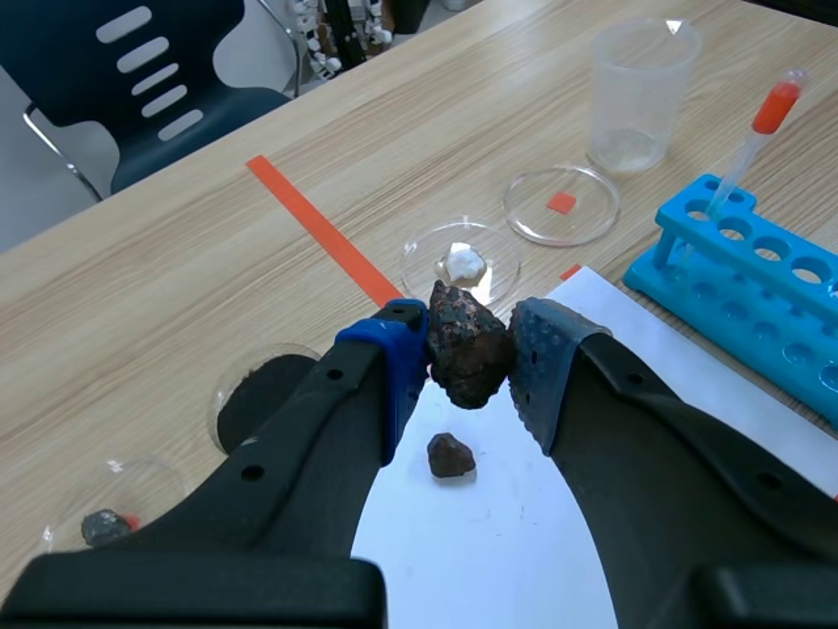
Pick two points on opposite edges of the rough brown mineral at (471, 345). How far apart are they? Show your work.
Real size ≈ 2.3 cm
Opposite edges: (428, 345), (512, 345)
Size in the image = 512 − 428 = 84 px
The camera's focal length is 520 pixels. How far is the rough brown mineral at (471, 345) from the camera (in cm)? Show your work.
Distance = focal length × real size ÷ size in the image = 520 × 2.3 ÷ 84 = 14.2 cm
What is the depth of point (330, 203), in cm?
46.4
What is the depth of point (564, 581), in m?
0.27
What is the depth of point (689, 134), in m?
0.46
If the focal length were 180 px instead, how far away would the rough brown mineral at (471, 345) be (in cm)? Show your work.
Distance = focal length × real size ÷ size in the image = 180 × 2.3 ÷ 84 = 4.9 cm
